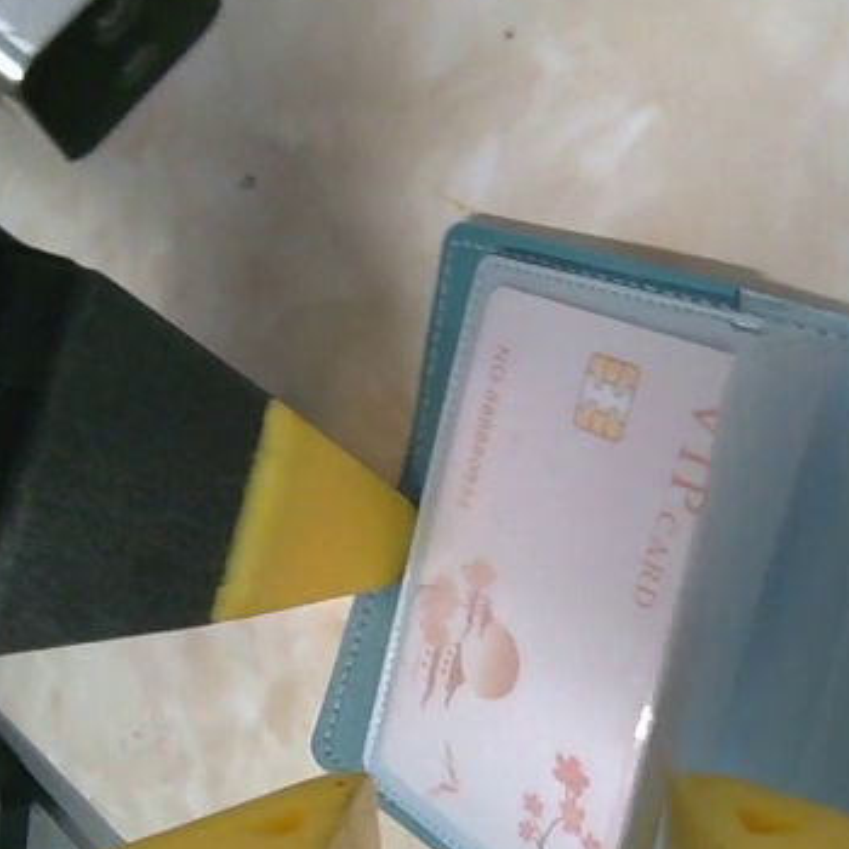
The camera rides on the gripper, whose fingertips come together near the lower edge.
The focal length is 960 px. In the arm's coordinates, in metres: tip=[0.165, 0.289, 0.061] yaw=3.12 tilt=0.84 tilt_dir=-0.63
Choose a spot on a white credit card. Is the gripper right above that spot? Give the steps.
White credit card: at (573, 454)
Going straight down, the gripper lands at: (720, 734)
Gap right in the picture ≈ -0.024 m
Gap up in the picture ≈ 0.035 m
Picture right, in the arm's axes = (cos(yaw), sin(yaw)) = (cos(3.12), sin(3.12)) = (-1.000, 0.022)
Picture up, in the arm's axes = (-sin(yaw), cos(yaw)) = (-0.022, -1.000)
Move = gap right × picture right + gap up × picture up = -0.024 × (-1.000, 0.022) + 0.035 × (-0.022, -1.000) = (0.023, -0.036) m
New position = tip + move = (0.165, 0.289) + (0.023, -0.036) = (0.188, 0.253) m
Length of the move = √(0.023² + (-0.036)²) = 0.043 m
Lined up (within 0.02 m)? 0.043 ≥ 0.02, so no
